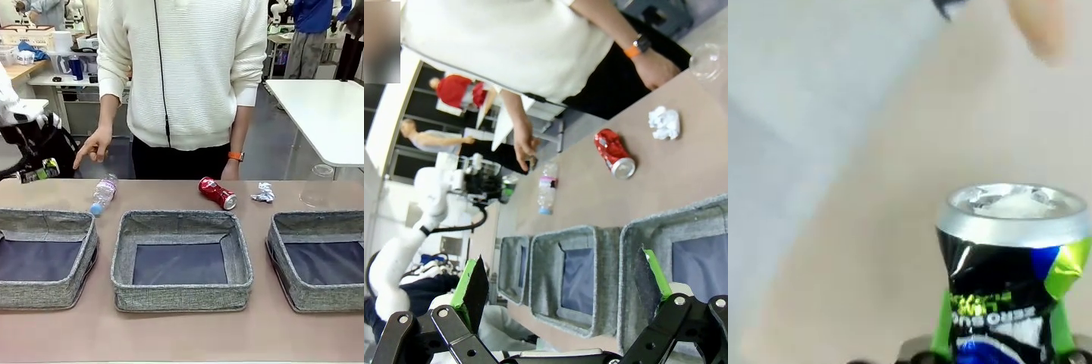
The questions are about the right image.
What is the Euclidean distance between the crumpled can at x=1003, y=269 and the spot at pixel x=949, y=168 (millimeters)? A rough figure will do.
115
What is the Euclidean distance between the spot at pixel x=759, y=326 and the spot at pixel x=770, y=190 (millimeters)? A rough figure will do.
1043
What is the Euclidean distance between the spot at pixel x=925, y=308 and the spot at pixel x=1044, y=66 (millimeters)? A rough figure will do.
156
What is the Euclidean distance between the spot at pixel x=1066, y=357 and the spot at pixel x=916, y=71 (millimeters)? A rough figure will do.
160
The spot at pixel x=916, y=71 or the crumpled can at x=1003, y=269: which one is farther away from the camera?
spot at pixel x=916, y=71
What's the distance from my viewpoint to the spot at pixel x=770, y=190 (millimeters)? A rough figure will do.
1242
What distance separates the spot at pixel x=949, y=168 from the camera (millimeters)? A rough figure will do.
219
